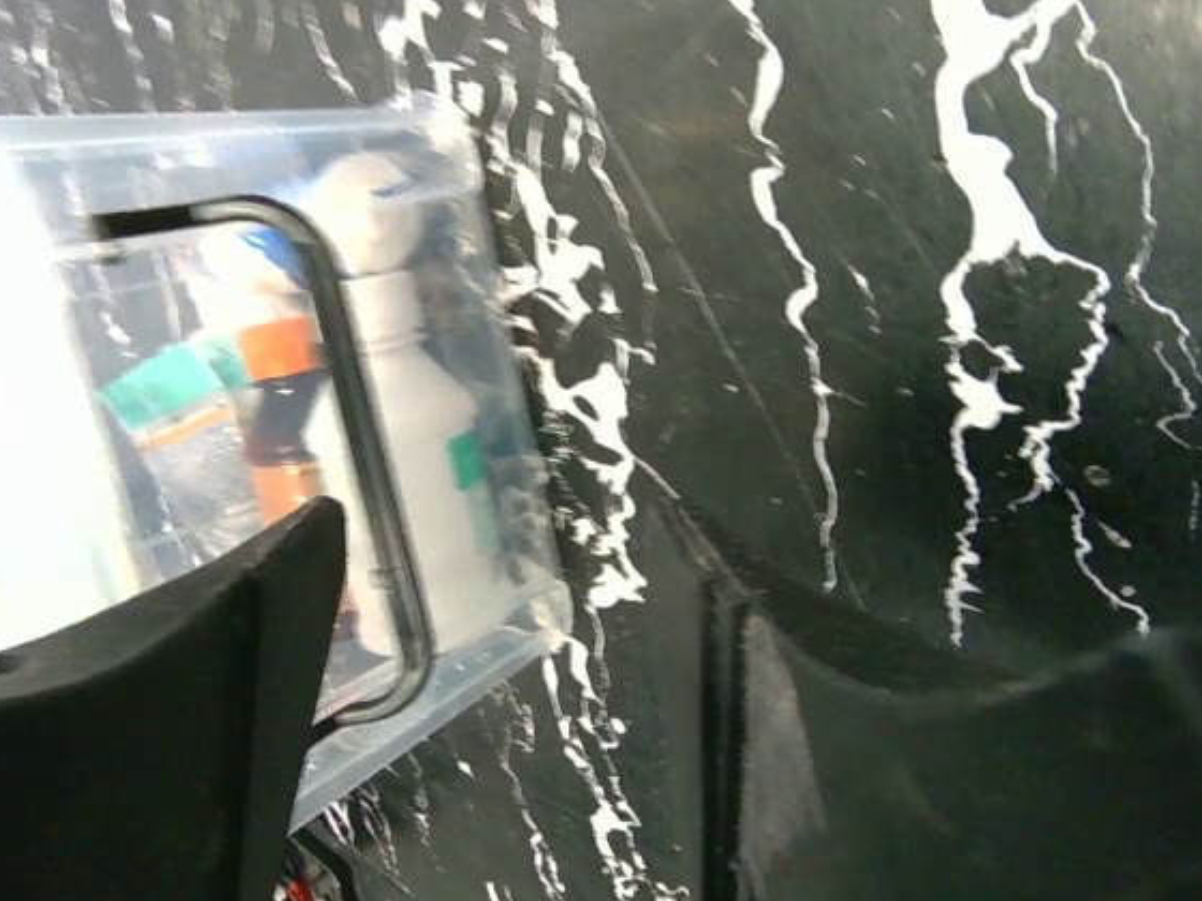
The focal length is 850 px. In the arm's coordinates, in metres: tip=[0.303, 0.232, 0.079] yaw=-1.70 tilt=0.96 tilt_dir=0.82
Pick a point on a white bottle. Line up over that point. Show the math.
White bottle: pixel (426, 410)
Where the gripper would land: (701, 428)
Gap right in the image ≈ -0.063 m
Gap up in the image ≈ -0.007 m (as if seen from straight overhead; perspective puts the point's pixel above the landing spot)
Image right, in the arm's axes = (cos(yaw), sin(yaw)) = (cos(-1.70), sin(-1.70)) = (-0.129, -0.992)
Image up, in the arm's axes = (-sin(yaw), cos(yaw)) = (0.992, -0.129)
Move = gap right · image right + gap up · image up = -0.063 · (-0.129, -0.992) + (-0.007) · (0.992, -0.129) = (0.001, 0.063) m
Target = tip + move = (0.303, 0.232) + (0.001, 0.063) = (0.304, 0.295) m
Distance to move = √(0.001² + 0.063²) = 0.063 m
Lined up already (within 0.02 m)? 0.063 ≥ 0.02, so no
